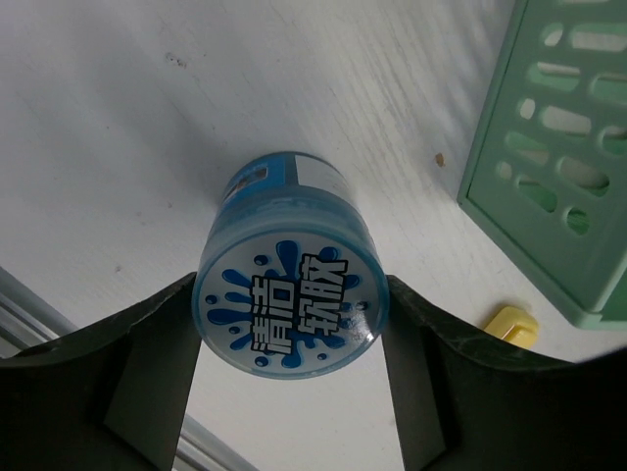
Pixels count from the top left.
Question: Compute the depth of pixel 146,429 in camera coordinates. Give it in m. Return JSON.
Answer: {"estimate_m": 0.092}

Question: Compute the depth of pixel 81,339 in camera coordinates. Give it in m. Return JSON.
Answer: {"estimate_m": 0.084}

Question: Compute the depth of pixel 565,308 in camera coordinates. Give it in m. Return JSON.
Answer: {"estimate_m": 0.118}

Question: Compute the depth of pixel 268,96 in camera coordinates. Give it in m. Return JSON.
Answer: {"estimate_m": 0.158}

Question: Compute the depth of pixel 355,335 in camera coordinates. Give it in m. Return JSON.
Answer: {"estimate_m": 0.128}

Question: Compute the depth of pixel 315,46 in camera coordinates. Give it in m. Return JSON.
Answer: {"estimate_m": 0.150}

